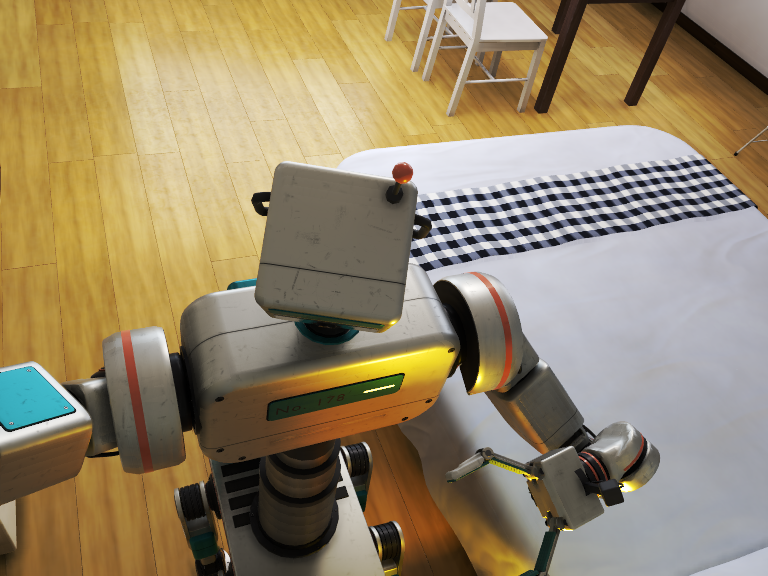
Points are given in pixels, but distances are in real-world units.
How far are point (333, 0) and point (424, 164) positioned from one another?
8.641 ft

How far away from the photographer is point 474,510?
1.761 metres

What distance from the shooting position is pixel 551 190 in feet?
8.209

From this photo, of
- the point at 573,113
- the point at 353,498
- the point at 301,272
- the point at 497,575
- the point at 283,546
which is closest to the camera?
the point at 301,272

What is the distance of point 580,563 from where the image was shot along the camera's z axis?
5.064ft

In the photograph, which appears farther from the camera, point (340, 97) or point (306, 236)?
point (340, 97)

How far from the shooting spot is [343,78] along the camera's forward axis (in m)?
3.951

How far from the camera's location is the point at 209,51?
3.935m

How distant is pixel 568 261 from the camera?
2.247 m

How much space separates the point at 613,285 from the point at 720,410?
49.4cm

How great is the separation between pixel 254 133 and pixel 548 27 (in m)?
2.497

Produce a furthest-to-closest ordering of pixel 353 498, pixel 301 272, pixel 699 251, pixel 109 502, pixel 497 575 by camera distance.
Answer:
pixel 699 251 > pixel 109 502 > pixel 497 575 > pixel 353 498 > pixel 301 272

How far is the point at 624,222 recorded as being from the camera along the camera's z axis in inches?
95.86

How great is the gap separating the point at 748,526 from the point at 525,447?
558 mm

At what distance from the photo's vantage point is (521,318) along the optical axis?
80.32 inches

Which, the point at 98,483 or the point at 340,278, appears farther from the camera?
the point at 98,483

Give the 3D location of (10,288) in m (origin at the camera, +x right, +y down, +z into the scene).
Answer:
(-1.383, 0.002, 2.561)

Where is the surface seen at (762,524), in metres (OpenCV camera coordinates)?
(0.919, 0.574, 1.681)

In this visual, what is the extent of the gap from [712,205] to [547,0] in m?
3.162

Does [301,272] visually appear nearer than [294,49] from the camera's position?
Yes

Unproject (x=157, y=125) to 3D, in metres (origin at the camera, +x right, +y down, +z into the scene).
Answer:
(-1.107, -0.794, 3.383)

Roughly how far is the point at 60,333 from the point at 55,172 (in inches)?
36.73

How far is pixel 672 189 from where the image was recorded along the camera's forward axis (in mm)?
2623
